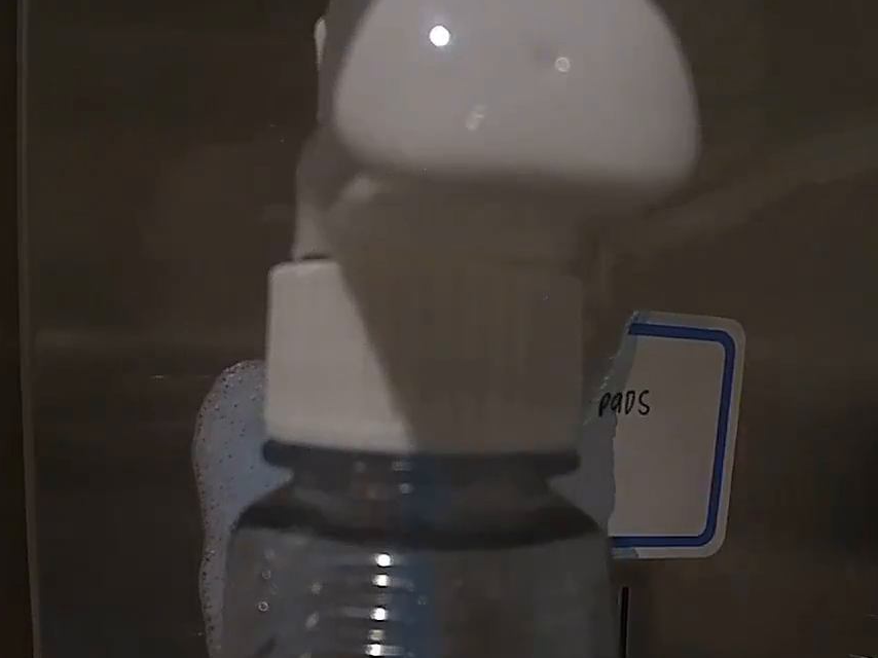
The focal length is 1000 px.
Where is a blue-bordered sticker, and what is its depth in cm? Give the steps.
Pixel: (677, 379)
Opposite edges: (649, 558), (678, 314)
Span in the image = √((678 - 649)² + (558 - 314)²) = 246 px
True span ≈ 5.9 cm
Distance from the camera = focal length × true span / span in the image = 1000 × 5.9 / 246 = 24.0 cm
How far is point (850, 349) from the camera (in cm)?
25.3
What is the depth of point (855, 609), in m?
0.27
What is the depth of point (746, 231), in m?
0.24
